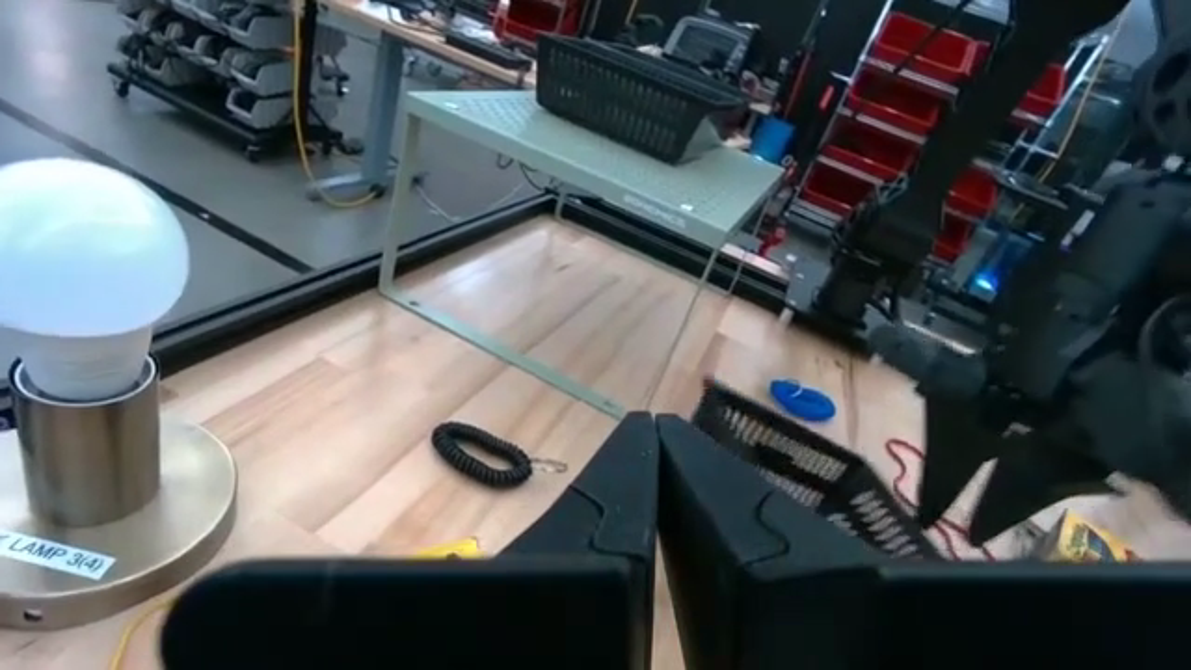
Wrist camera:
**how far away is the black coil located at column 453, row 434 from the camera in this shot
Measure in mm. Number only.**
352

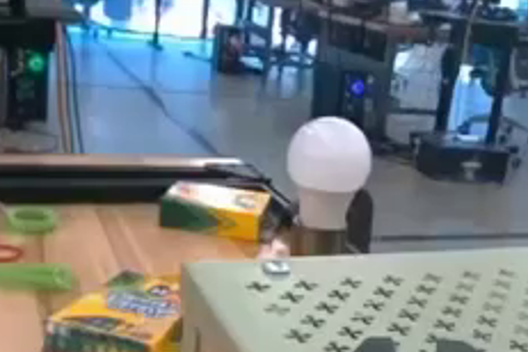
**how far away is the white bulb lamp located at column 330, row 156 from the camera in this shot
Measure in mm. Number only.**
501

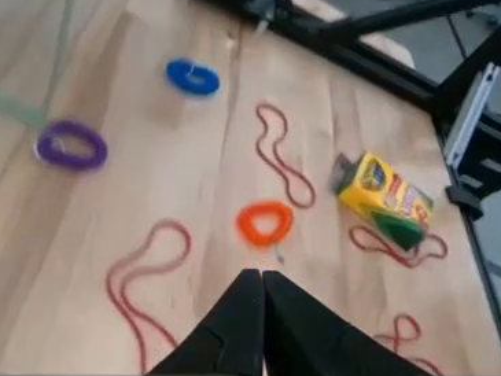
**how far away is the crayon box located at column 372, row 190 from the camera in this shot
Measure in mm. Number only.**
462

